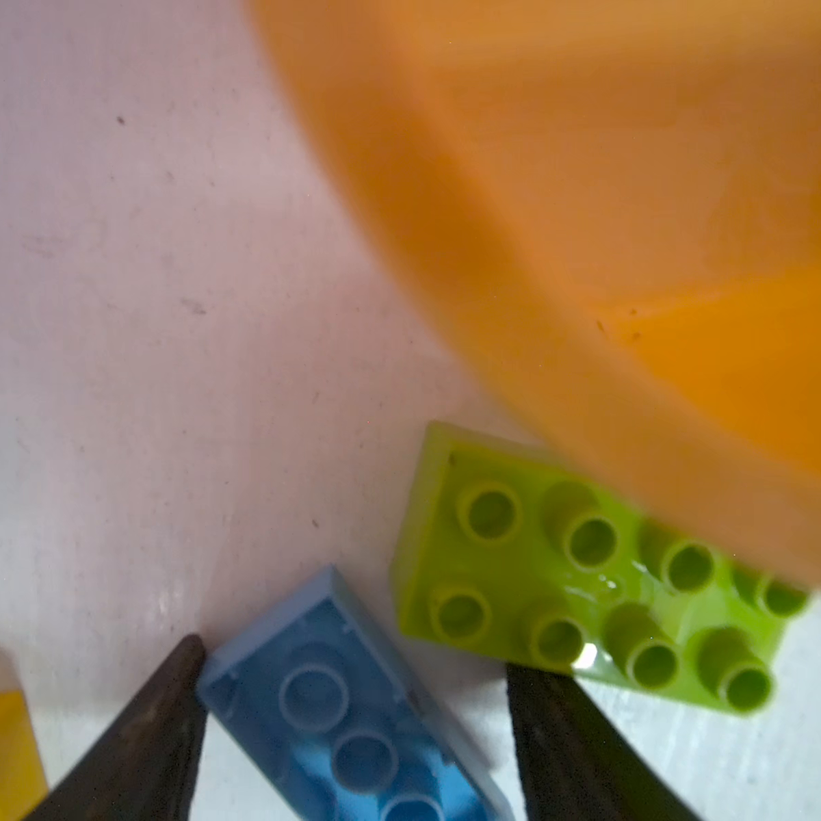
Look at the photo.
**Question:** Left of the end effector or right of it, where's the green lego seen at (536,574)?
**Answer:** right

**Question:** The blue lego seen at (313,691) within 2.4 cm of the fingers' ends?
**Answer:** yes

